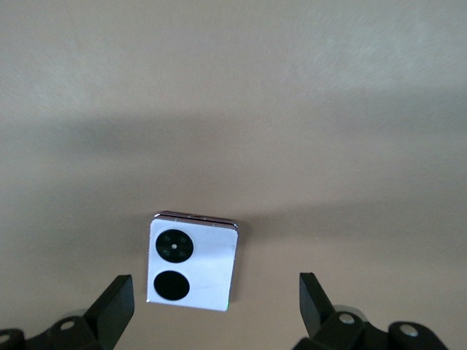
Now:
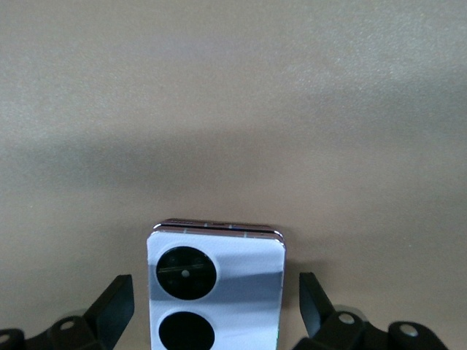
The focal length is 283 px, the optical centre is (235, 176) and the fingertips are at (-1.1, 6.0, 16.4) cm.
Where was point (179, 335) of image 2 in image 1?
[166, 286]
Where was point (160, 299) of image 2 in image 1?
[156, 261]
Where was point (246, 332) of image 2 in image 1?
[210, 286]
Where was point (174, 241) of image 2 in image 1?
[168, 226]
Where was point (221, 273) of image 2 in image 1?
[196, 247]
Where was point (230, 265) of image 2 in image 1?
[202, 242]
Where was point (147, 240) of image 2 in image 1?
[150, 224]
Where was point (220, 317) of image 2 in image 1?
[193, 276]
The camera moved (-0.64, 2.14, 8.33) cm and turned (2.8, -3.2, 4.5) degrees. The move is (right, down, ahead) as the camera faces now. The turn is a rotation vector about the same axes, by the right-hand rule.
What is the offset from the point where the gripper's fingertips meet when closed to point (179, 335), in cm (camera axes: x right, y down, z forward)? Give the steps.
Same point in image 1: (166, 286)
Lens distortion: small
Without the rotation = (166, 286) rotated by (-2.8, 3.2, -4.5) degrees = (191, 305)
Disparity in y = 305 − 335 = -30 px
Pixels from centre = 305 − 176 = 129 px
Depth = (focal length × move down − pixels from centre × move ahead) / disparity = (283 × 2.14 − 129 × 8.33) / (-30) = (605.62 − 1074.57) / (-30) = -468.95 / (-30) = 15.6 cm
Right of the camera = (x − centre x) × depth / focal length = (179 − 235) × 15.6 / 283 = -3.1 cm
Down from the camera = (y − centre y) × depth / focal length = (335 − 176) × 15.6 / 283 = 8.8 cm
Offset = (right, down, depth) − fingertips = (-3.1, 8.8, 15.6) − (-1.1, 6.0, 16.4) = (-2.0, 2.8, -0.8) cm
Would the fingertips close on that exact spot? no
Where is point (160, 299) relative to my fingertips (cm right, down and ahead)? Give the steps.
Same point in image 1: (156, 261)
Lens distortion: small
Without the rotation = (156, 261) rotated by (-2.8, 3.2, -4.5) degrees = (179, 280)
Disparity in x = 179 − 160 = 19 px
Pixels from centre = 179 − 235 = -56 px
Depth = (focal length × move right − pixels from centre × move ahead) / disparity = (283 × (-0.64) − (-56) × 8.33) / 19 = (-181.12 − (-466.48)) / 19 = 285.36 / 19 = 15.0 cm
Right of the camera = (x − centre x) × depth / focal length = (160 − 235) × 15.0 / 283 = -4.0 cm
Down from the camera = (y − centre y) × depth / focal length = (299 − 176) × 15.0 / 283 = 6.5 cm
Offset = (right, down, depth) − fingertips = (-4.0, 6.5, 15.0) − (-1.1, 6.0, 16.4) = (-2.9, 0.5, -1.4) cm
Would the fingertips close on that exact spot? maybe
